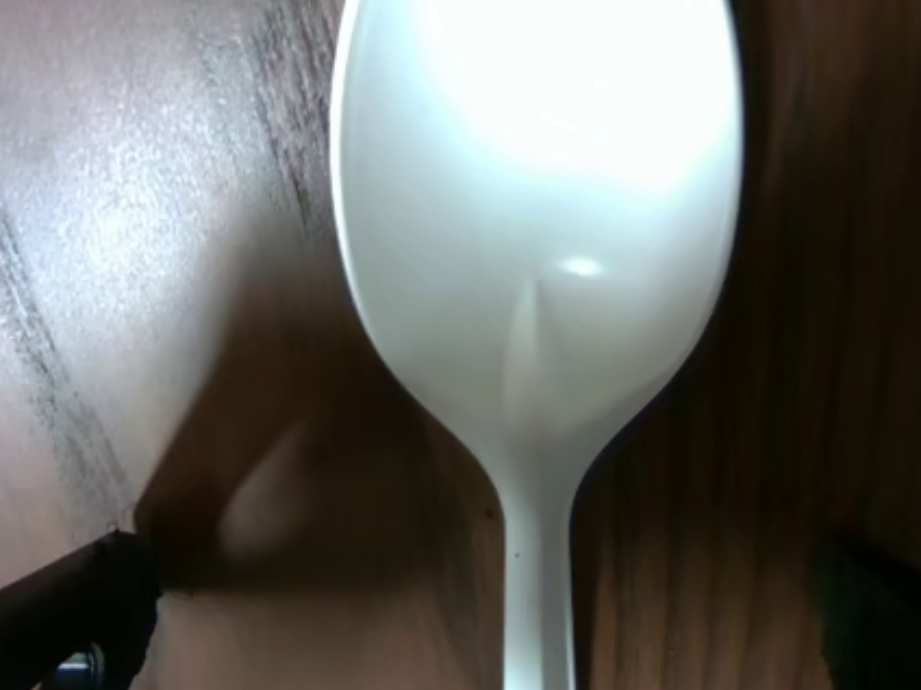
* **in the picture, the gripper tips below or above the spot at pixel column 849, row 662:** above
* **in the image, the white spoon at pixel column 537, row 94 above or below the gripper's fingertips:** above
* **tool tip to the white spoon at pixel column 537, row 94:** 0.063 m
